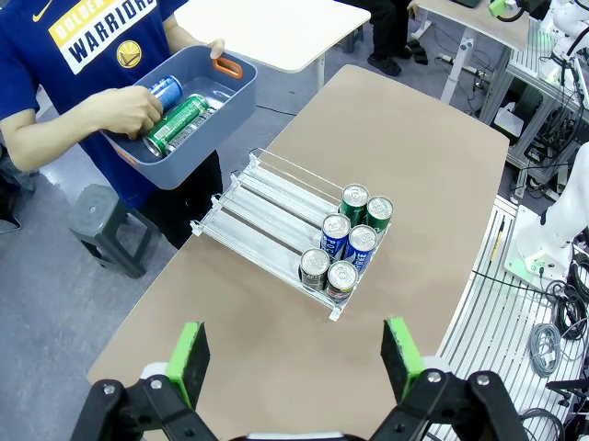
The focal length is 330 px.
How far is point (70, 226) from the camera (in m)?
1.305
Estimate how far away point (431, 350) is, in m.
0.609
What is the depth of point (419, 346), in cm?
61.5
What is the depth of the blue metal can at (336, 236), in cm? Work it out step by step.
Physical size ≈ 4.6 cm
Opposite edges: (322, 233), (347, 239)
Size in pixels = √((347 - 322)² + (239 - 233)²) = 26 px
Distance = focal length · physical size / size in pixels = 330 · 4.6 / 26 = 58.4 cm
